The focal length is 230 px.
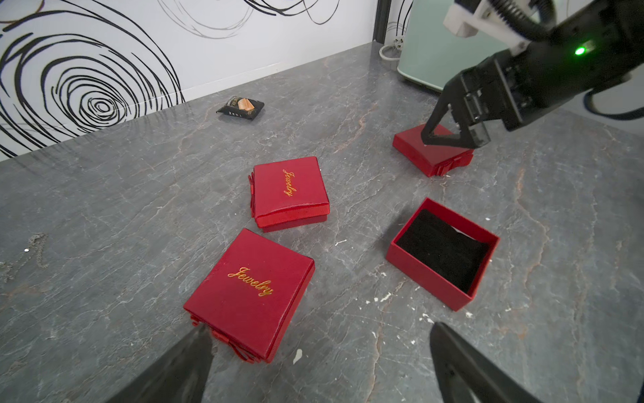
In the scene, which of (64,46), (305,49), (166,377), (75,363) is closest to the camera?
(166,377)

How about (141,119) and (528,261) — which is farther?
(141,119)

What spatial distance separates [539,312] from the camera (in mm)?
218

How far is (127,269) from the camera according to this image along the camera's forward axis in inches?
9.91

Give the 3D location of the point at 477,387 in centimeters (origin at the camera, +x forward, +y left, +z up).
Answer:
(6.7, -4.7, -5.1)

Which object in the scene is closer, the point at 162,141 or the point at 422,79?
the point at 162,141

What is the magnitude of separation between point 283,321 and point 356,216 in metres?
0.15

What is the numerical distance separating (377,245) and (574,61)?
0.708 ft

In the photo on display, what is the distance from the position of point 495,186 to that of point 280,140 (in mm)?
338

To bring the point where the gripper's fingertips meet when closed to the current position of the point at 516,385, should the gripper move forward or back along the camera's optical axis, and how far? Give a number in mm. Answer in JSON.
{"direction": "back", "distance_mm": 33}

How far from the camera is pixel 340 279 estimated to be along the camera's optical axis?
242 mm

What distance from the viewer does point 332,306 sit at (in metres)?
0.22

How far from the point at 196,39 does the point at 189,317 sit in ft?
1.69

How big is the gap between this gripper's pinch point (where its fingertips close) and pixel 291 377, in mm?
131

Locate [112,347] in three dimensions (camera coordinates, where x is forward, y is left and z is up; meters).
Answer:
(0.205, 0.189, -0.123)

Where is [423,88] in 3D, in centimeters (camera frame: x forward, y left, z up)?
(50.6, -23.3, 24.2)

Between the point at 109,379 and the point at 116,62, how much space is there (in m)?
0.50

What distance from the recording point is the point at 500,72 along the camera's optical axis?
19.8 cm

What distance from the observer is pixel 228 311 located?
188 millimetres

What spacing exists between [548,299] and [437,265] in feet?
0.37

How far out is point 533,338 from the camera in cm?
20.5

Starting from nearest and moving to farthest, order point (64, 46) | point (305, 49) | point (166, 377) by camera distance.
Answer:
point (166, 377) < point (64, 46) < point (305, 49)

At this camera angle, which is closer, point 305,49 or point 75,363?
point 75,363

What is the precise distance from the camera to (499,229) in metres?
0.28

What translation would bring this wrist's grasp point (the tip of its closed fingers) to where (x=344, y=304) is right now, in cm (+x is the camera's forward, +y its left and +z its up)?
(13.0, -2.5, -4.4)

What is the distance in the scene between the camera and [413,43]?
460 millimetres

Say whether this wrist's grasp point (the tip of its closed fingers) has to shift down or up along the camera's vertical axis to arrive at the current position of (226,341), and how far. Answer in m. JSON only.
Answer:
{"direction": "down", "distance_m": 0.051}
